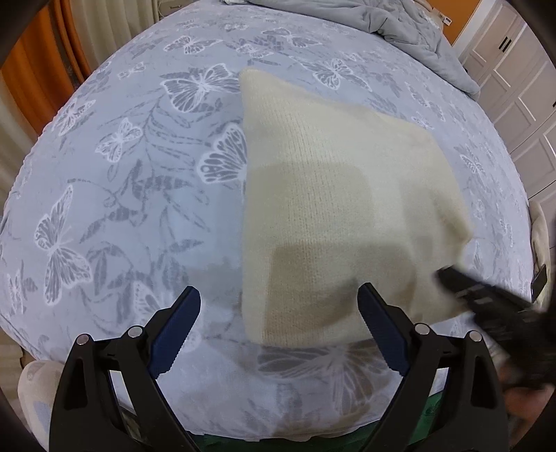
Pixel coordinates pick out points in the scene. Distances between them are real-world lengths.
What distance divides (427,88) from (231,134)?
66.7cm

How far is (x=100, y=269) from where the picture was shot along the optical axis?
15.0 cm

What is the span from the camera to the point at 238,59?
0.974ft

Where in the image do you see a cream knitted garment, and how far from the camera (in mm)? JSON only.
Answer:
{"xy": [329, 209], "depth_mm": 120}

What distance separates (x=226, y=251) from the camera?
18.0 cm

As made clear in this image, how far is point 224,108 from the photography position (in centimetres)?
23.9

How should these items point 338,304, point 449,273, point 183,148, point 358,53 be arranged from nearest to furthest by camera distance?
point 338,304
point 449,273
point 183,148
point 358,53

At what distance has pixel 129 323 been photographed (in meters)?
0.141

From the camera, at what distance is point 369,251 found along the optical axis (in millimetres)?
122

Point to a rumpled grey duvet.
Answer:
(400, 24)

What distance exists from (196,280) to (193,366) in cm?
7.6

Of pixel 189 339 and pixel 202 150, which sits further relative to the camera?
pixel 202 150

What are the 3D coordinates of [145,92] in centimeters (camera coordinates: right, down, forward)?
(-20.2, -20.4, 23.4)

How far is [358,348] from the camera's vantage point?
16.8 cm

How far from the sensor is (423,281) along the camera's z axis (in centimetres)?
13.4

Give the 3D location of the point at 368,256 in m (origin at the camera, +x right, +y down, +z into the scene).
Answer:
(0.056, 0.019, 0.121)

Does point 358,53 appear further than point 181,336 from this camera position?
Yes

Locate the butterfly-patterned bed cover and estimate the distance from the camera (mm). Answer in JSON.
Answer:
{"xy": [122, 194], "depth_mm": 178}

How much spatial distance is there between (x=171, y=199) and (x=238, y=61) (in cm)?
28.9

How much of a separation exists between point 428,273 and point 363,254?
0.245 ft
